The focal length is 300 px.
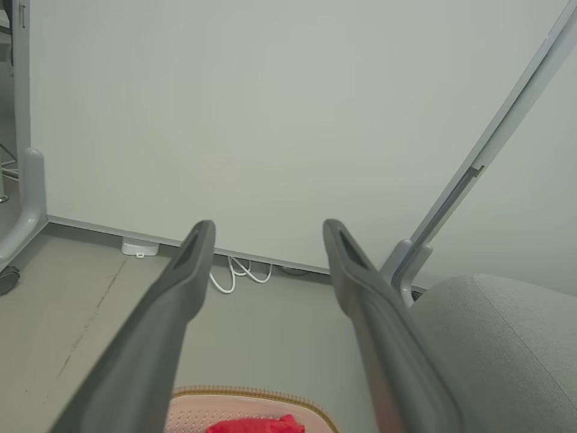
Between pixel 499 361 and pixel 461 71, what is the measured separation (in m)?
0.560

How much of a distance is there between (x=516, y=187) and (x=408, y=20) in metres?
0.558

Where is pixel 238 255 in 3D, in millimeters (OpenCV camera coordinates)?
(-137, 106, 811)

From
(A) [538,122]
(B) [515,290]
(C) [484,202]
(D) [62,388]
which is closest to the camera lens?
(D) [62,388]

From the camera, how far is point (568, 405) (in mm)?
386

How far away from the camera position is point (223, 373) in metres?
0.608

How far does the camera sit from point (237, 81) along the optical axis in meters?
0.571

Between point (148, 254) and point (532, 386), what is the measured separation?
32.50 inches

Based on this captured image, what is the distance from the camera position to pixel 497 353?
0.480 m

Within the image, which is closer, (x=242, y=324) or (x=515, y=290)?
(x=515, y=290)

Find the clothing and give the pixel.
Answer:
[255,426]

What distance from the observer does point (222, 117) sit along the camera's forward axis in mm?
605

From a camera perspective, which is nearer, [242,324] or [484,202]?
[242,324]

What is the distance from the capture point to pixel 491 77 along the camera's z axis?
0.634 m

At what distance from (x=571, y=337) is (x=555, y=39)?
0.601 metres

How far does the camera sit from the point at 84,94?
21.39 inches

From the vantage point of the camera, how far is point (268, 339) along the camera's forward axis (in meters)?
0.713

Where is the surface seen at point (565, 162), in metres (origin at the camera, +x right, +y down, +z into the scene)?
(0.739, -0.143, 0.776)
